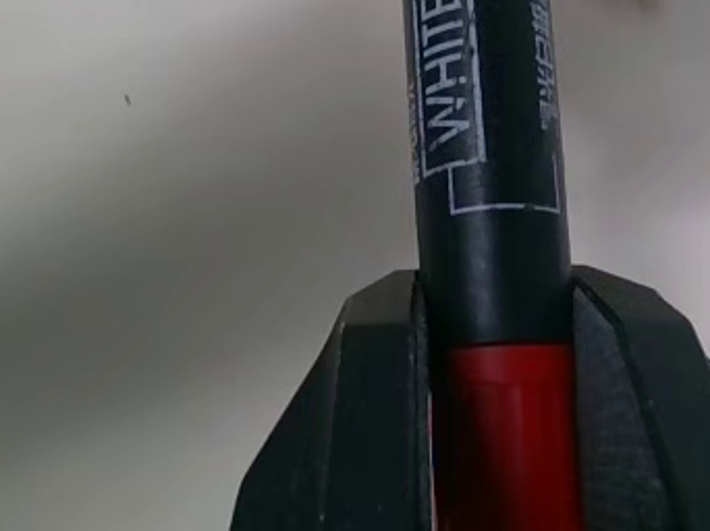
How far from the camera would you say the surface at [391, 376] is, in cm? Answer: Somewhere near 7.2 centimetres.
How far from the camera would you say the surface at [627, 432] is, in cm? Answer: Somewhere near 6.8 centimetres.
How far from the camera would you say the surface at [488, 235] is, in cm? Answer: Somewhere near 8.8 centimetres.
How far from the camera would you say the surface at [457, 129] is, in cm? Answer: Somewhere near 9.1 centimetres.
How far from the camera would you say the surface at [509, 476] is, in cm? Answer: Somewhere near 8.3 centimetres.
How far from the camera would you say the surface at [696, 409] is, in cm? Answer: Somewhere near 6.6 centimetres.
